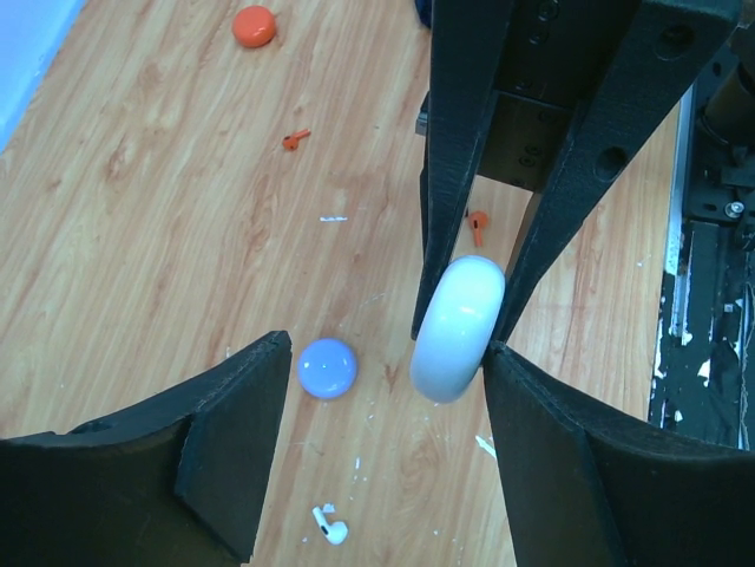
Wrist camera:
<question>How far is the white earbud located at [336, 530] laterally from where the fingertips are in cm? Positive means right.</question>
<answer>-3.6</answer>
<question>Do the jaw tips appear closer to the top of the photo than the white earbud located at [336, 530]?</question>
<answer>yes</answer>
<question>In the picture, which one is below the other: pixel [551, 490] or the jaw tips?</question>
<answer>pixel [551, 490]</answer>
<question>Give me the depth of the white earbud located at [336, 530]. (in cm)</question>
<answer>35.0</answer>
